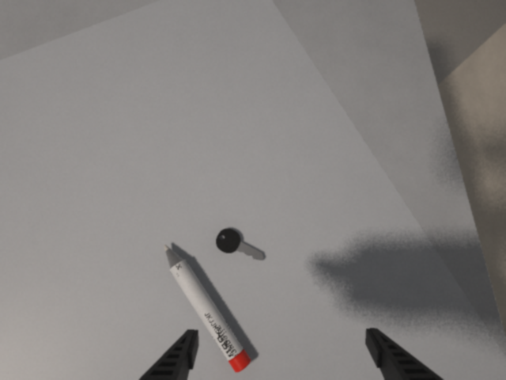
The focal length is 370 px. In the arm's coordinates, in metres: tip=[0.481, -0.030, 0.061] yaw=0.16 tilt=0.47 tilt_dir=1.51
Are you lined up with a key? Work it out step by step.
Key: pixel (236, 244)
Where the gripper would land: (253, 315)
Error right in the picture ≈ -0.014 m
Error up in the picture ≈ 0.053 m
Picture right, in the arm's axes = (cos(yaw), sin(yaw)) = (cos(0.16), sin(0.16)) = (0.987, 0.159)
Picture up, in the arm's axes = (-sin(yaw), cos(yaw)) = (-0.159, 0.987)
Move = error right × picture right + error up × picture up = -0.014 × (0.987, 0.159) + 0.053 × (-0.159, 0.987) = (-0.022, 0.050) m
Target = tip + move = (0.481, -0.030) + (-0.022, 0.050) = (0.459, 0.020) m
Length of the move = √((-0.022)² + 0.050²) = 0.055 m
Lined up (within 0.02 m)? 0.055 ≥ 0.02, so no
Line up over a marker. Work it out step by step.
Marker: pixel (207, 311)
Where the gripper would land: (253, 315)
Error right in the picture ≈ -0.034 m
Error up in the picture ≈ 0.004 m
Picture right, in the arm's axes = (cos(yaw), sin(yaw)) = (cos(0.16), sin(0.16)) = (0.987, 0.159)
Picture up, in the arm's axes = (-sin(yaw), cos(yaw)) = (-0.159, 0.987)
Move = error right × picture right + error up × picture up = -0.034 × (0.987, 0.159) + 0.004 × (-0.159, 0.987) = (-0.034, -0.001) m
Target = tip + move = (0.481, -0.030) + (-0.034, -0.001) = (0.447, -0.031) m
Length of the move = √((-0.034)² + (-0.001)²) = 0.034 m
Already lined up (within 0.02 m)? 0.034 ≥ 0.02, so no
